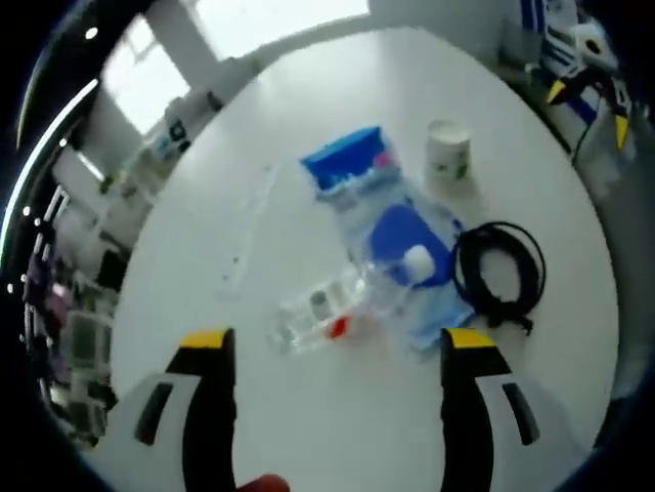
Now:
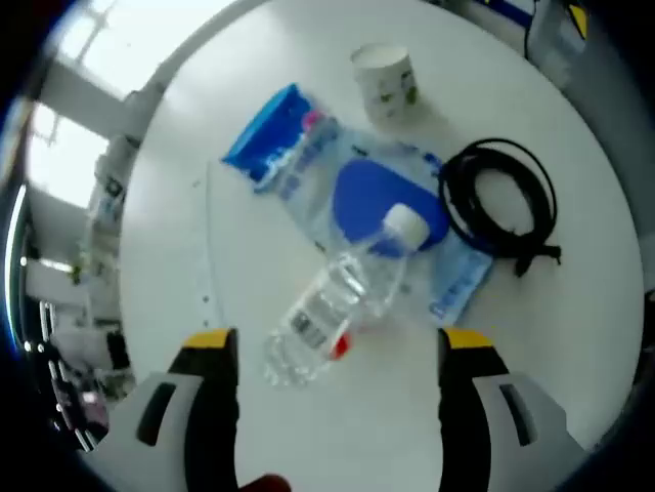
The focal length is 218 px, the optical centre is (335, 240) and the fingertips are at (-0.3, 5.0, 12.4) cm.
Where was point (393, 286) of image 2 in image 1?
[392, 305]
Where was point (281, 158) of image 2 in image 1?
[348, 180]
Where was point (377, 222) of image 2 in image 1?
[399, 254]
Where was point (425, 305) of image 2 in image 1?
[410, 328]
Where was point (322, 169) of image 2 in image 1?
[376, 202]
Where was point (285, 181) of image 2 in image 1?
[344, 199]
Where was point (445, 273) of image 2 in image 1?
[435, 309]
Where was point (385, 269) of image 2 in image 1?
[390, 290]
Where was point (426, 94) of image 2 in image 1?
[474, 170]
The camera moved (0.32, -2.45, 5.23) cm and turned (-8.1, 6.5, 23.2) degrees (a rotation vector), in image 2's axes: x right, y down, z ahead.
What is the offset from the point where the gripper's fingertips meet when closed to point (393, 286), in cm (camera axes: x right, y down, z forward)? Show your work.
Same point in image 1: (392, 305)
Lens distortion: small
Corrected for the turn = (392, 305) rotated by (8.1, -6.5, -23.2) degrees = (380, 251)
Parallax in y = 251 - 286 = -35 px
Pixels from centre = 251 - 240 = 11 px
Depth = (focal length * move down - pixels from centre * move ahead) / parallax = (218 * (-2.45) - 11 * 5.23) / (-35) = (-534.1 - 57.53) / (-35) = -591.63 / (-35) = 16.9 cm
Right of the camera ~ 4.7 cm
Down from the camera ~ 3.7 cm
Offset = (right, down, depth) - fingertips = (4.7, 3.7, 16.9) - (-0.3, 5.0, 12.4) = (5.0, -1.3, 4.5) cm
Would the fingertips close on that exact spot? no
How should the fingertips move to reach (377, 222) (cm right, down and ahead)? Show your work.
Same point in image 1: (399, 254)
Lens distortion: too large to triangulate
Depth by eye ~ 17.7 cm
Right of the camera = (x - centre x) * depth / focal length = (377 - 335) * 17.7 / 218 = 3.4 cm
Down from the camera = (y - centre y) * depth / focal length = (222 - 240) * 17.7 / 218 = -1.5 cm
Offset = (right, down, depth) - fingertips = (3.4, -1.5, 17.7) - (-0.3, 5.0, 12.4) = (3.7, -6.5, 5.3) cm
Would the fingertips close on that exact spot? no
